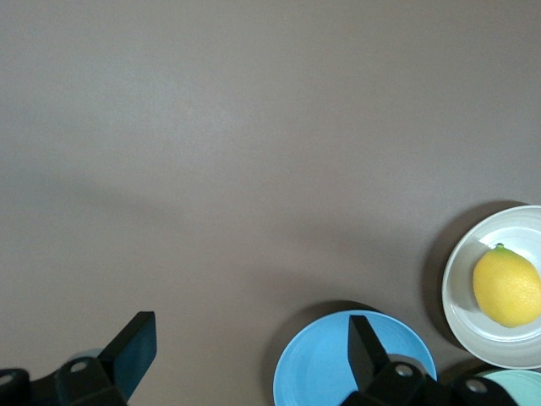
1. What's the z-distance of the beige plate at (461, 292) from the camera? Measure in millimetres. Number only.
395
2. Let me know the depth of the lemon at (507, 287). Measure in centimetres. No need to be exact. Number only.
35
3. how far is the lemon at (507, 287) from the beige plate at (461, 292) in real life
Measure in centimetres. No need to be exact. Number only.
5
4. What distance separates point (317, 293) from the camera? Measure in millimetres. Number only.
405
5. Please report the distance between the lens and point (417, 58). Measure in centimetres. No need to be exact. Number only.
37
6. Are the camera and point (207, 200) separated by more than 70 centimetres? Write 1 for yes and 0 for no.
0
